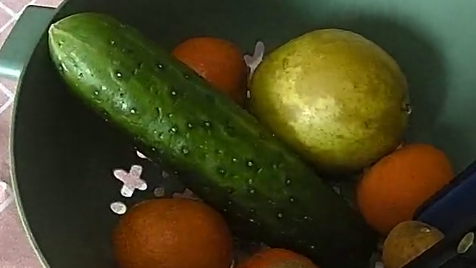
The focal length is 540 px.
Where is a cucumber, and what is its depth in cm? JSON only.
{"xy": [176, 117], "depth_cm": 19.1}
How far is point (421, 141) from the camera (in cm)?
26.4
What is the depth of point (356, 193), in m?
0.236
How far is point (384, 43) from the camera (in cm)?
26.2
